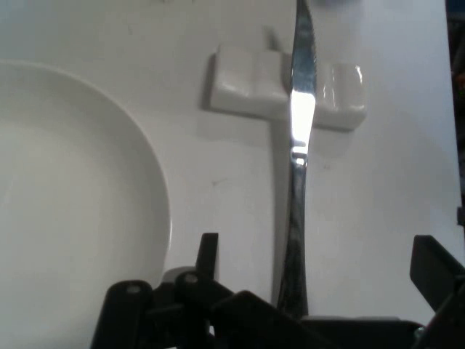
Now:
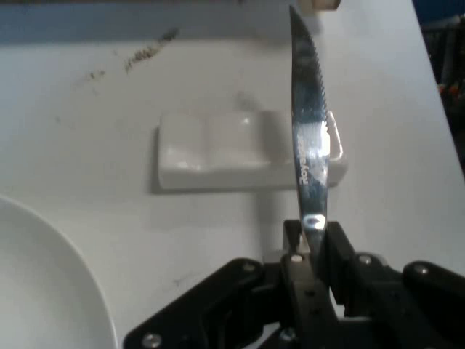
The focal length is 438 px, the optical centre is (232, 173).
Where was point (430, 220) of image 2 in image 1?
[424, 171]
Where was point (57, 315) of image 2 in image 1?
[123, 187]
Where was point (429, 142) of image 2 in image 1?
[435, 110]
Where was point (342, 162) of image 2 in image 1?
[363, 111]
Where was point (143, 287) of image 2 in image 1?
[188, 181]
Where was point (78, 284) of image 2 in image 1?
[144, 165]
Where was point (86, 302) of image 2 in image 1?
[150, 179]
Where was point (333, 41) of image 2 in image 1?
[371, 9]
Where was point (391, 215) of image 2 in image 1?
[393, 162]
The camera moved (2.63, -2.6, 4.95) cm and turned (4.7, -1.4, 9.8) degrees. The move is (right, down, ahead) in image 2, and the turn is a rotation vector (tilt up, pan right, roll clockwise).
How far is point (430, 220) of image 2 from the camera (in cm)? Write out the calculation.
Same point in image 1: (424, 171)
Lens distortion: small
Corrected for the turn = (424, 171) rotated by (-4.7, 1.4, -9.8) degrees = (437, 173)
Disparity in y = 173 - 220 = -47 px
Pixels from centre = 173 - 173 = 0 px
Depth = (focal length × move down - pixels from centre × move ahead) / disparity = (438 × (-2.6) - 0 × 4.95) / (-47) = (-1138.8 - 0) / (-47) = -1138.8 / (-47) = 24.2 cm
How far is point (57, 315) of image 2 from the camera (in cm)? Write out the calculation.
Same point in image 1: (123, 187)
Lens distortion: small
Corrected for the turn = (123, 187) rotated by (-4.7, 1.4, -9.8) degrees = (141, 240)
Disparity in x = 141 - 57 = 84 px
Pixels from centre = 141 - 232 = -91 px
Depth = (focal length × move right - pixels from centre × move ahead) / disparity = (438 × 2.63 - (-91) × 4.95) / 84 = (1151.94 - (-450.45)) / 84 = 1602.39 / 84 = 19.1 cm
